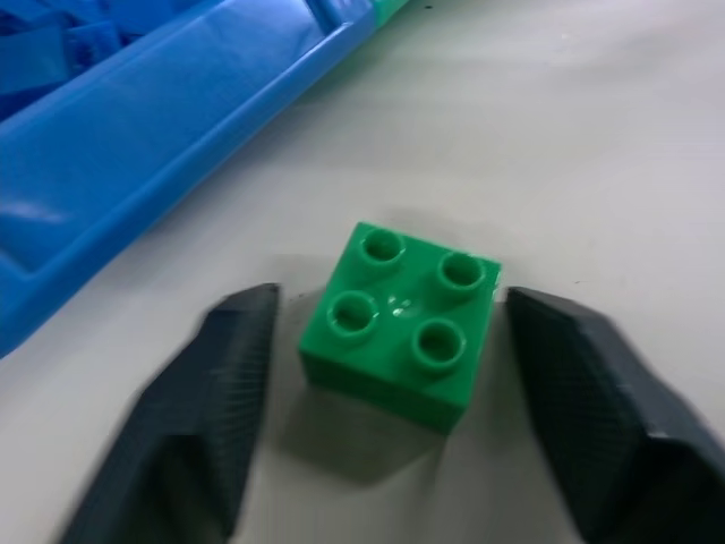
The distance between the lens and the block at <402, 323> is 8.3 centimetres.
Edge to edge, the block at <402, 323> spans 3.0 centimetres.
